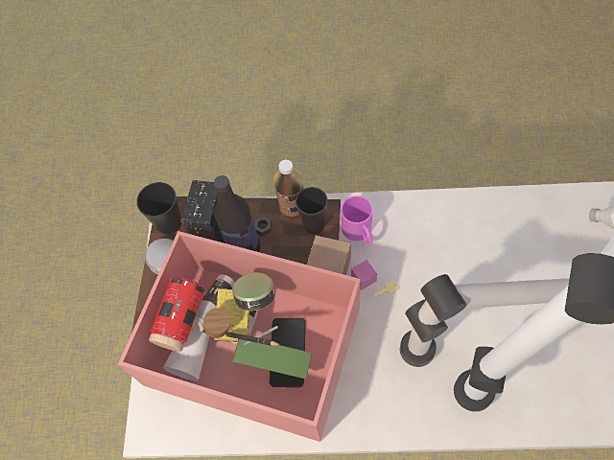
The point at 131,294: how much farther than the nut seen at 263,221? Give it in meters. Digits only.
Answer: 0.89
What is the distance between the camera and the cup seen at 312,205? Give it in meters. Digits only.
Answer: 1.50
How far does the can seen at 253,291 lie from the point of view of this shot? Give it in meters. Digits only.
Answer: 1.29
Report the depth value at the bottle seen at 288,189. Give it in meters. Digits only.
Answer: 1.42
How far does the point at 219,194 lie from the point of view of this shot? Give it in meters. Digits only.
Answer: 1.27
